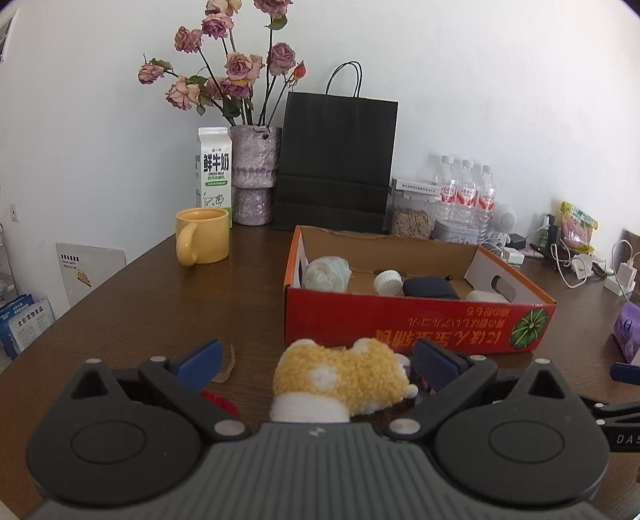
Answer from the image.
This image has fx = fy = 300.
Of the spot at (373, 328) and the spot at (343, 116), the spot at (343, 116) is higher.
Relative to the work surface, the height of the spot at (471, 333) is 0.036 meters.
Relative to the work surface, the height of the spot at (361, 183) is 0.124 meters.
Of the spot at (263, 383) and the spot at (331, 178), the spot at (331, 178) is higher.
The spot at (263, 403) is 0.000 meters above the work surface.
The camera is 0.198 meters above the work surface.
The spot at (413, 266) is 0.020 meters above the work surface.
